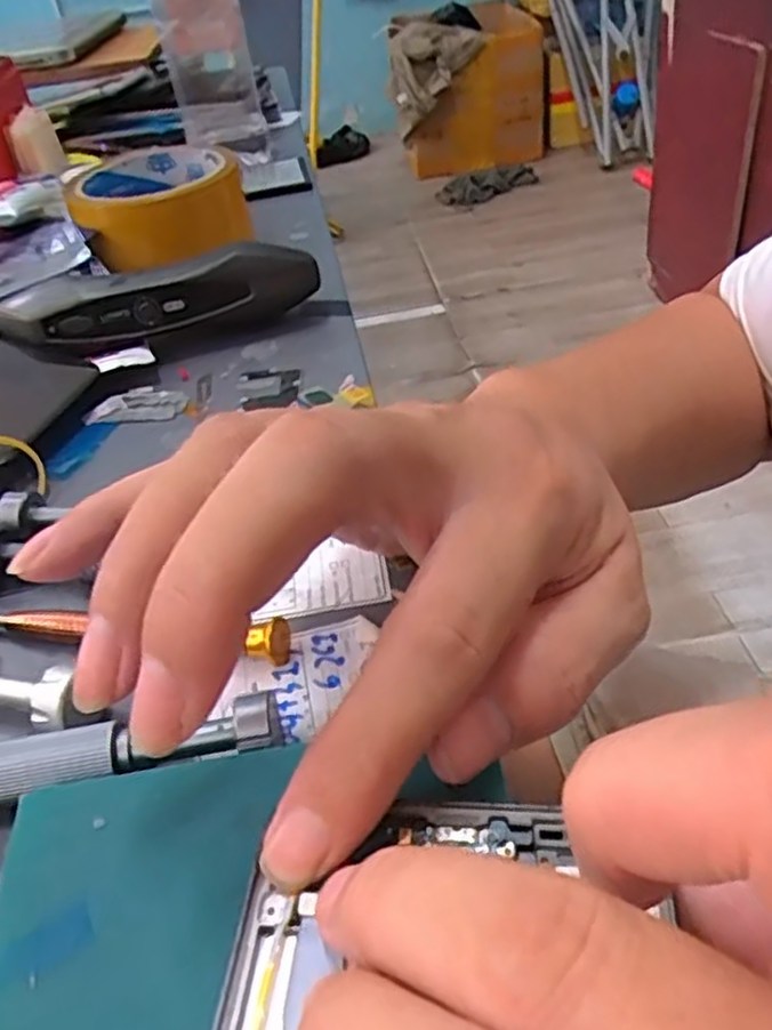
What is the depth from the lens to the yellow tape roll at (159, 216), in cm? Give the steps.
Edges: (74, 223), (242, 180)
Real size parallel to the image plane ≈ 9.8 cm
Size in pixels = sqrt((242 - 74)^2 + (223 - 180)^2) = 173 px
Focal length ≈ 780 px
Distance = focal length * real size / size in pixels = 780 * 9.8 / 173 = 44.2 cm
